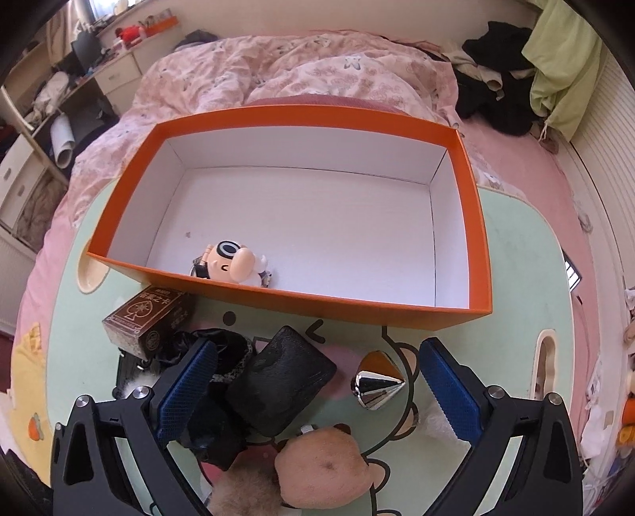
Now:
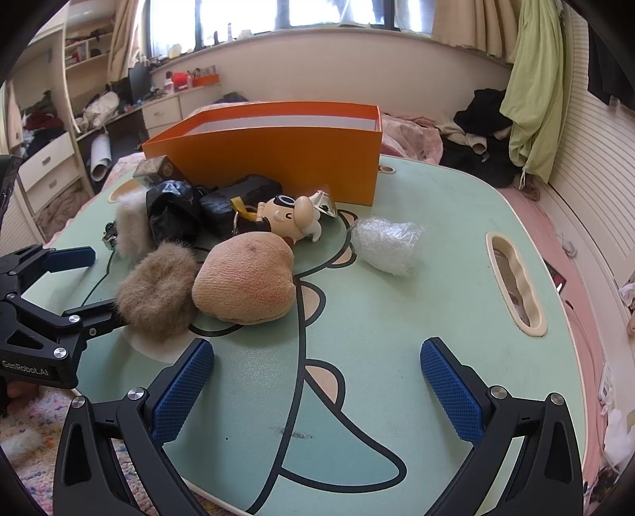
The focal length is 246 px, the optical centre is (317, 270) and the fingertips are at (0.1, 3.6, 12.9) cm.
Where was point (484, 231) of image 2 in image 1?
[537, 331]
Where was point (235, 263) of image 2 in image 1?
[320, 486]
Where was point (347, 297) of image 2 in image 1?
[410, 466]
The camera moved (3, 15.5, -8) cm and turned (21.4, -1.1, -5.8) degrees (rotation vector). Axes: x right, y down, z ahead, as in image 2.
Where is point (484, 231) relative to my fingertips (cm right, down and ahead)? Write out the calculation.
In image 1: (537, 331)
Lens distortion: too large to triangulate
Estimated depth ≈ 18.8 cm
Right of the camera ≈ 15.6 cm
Down from the camera ≈ -3.6 cm
Offset = (right, down, depth) - fingertips = (15.6, -3.6, 18.8) - (0.1, 3.6, 12.9) = (15.5, -7.2, 5.9) cm
Would the fingertips close on that exact spot? no
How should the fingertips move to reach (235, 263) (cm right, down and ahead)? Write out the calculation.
In image 1: (320, 486)
Lens distortion: too large to triangulate
Estimated depth ≈ 11.4 cm
Right of the camera = (x - centre x) · depth / focal length = (235 - 317) · 11.4 / 246 = -3.8 cm
Down from the camera = (y - centre y) · depth / focal length = (263 - 270) · 11.4 / 246 = -0.3 cm
Offset = (right, down, depth) - fingertips = (-3.8, -0.3, 11.4) - (0.1, 3.6, 12.9) = (-3.9, -3.9, -1.5) cm
Would the fingertips close on that exact spot? no
